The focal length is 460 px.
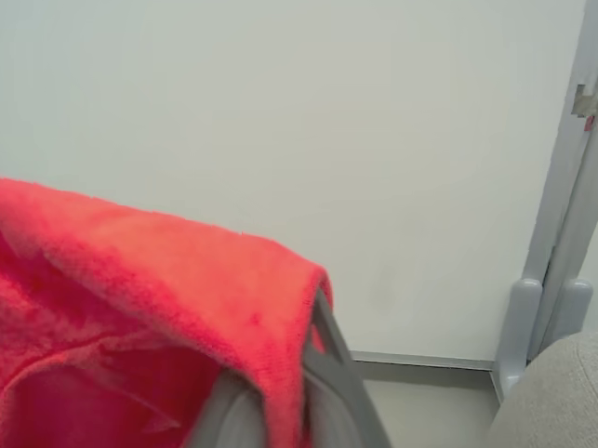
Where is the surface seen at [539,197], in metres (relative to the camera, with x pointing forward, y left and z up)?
(0.621, -0.316, 0.034)

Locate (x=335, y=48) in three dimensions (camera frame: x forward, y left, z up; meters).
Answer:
(0.570, -0.043, 0.212)

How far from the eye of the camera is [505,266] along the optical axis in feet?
2.18

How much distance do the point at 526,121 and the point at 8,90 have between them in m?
0.70

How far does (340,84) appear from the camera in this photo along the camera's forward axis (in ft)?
1.92

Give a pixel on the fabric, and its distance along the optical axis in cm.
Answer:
(47, 341), 11.1 cm

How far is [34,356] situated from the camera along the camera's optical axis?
0.11 meters

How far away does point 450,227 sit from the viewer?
64.8 centimetres

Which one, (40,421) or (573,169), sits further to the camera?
(573,169)

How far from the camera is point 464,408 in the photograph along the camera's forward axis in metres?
0.74

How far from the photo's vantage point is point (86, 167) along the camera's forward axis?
67.2cm

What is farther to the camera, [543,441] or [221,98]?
[221,98]

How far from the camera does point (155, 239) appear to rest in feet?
0.33

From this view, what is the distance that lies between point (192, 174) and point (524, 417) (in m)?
0.50

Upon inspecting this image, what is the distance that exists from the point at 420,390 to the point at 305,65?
55.9cm

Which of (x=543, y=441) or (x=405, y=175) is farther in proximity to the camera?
(x=405, y=175)

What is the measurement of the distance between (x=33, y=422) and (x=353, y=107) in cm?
54.0

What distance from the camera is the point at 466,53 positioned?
55.8 cm
